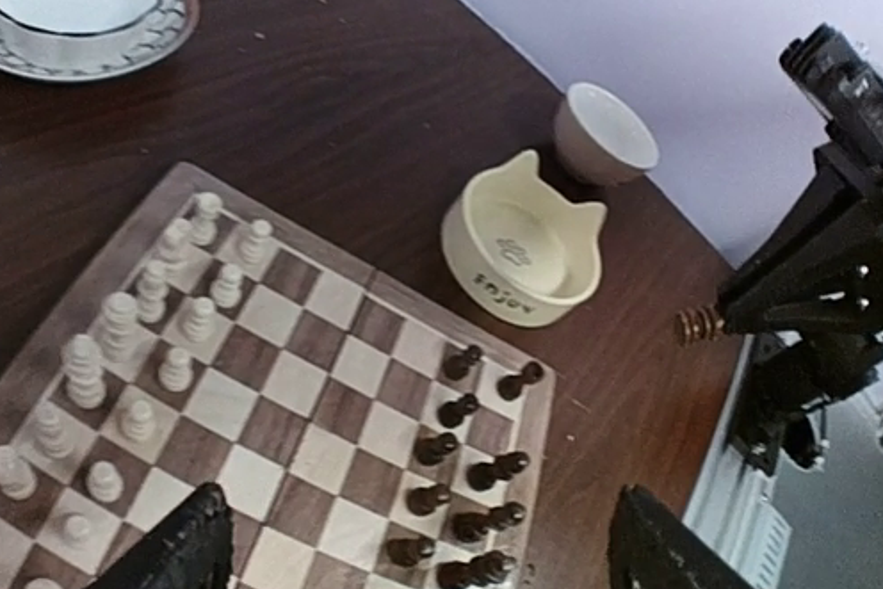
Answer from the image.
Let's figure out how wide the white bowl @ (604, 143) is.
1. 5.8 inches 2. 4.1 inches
2. 4.1 inches
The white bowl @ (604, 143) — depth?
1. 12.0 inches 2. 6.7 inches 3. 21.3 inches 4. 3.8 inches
3. 21.3 inches
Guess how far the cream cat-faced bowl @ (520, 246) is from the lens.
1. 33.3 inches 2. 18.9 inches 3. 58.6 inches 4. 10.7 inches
2. 18.9 inches
